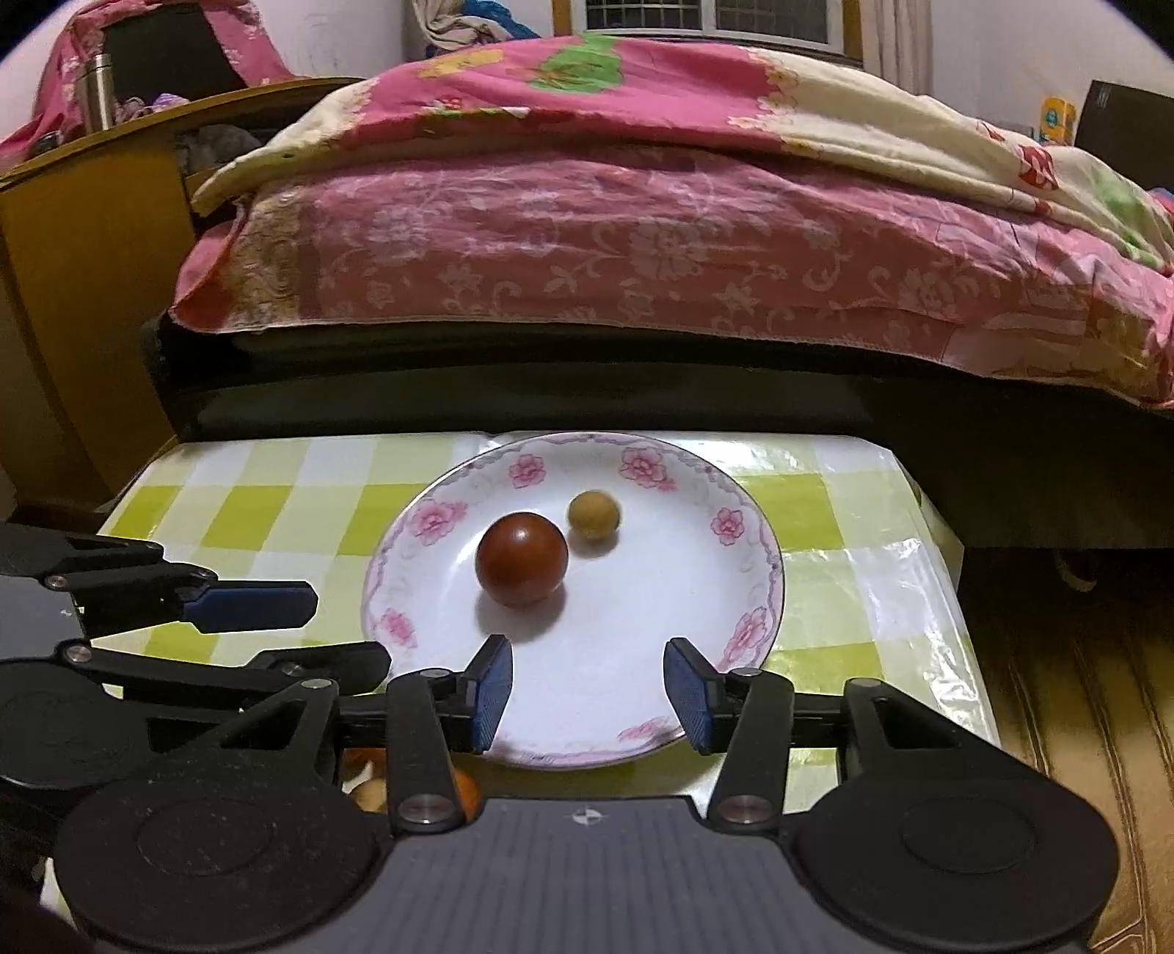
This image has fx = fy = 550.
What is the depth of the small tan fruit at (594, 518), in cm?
26.0
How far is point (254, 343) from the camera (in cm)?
35.3
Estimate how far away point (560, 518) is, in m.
0.29
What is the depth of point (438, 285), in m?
0.30
